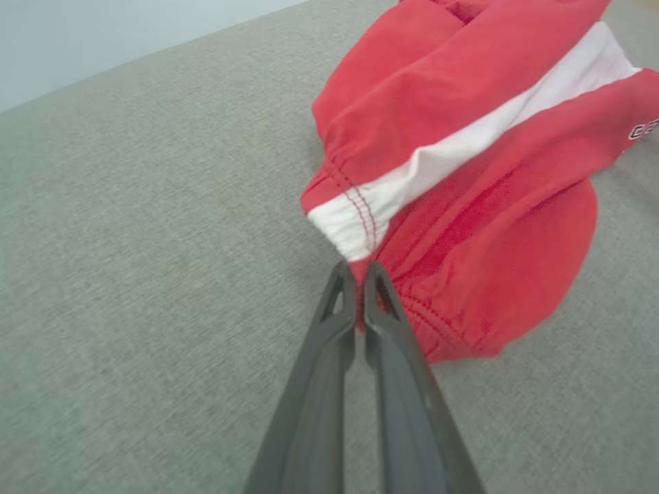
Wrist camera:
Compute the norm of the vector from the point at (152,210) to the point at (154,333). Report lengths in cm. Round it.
~7cm
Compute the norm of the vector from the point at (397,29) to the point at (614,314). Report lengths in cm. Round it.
~19cm
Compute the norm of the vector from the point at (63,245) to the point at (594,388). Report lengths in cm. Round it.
~25cm
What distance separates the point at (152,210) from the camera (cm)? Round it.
~17cm
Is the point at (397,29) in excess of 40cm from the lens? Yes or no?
no
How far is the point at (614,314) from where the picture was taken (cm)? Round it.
~15cm
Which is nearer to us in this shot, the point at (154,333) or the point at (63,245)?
the point at (154,333)
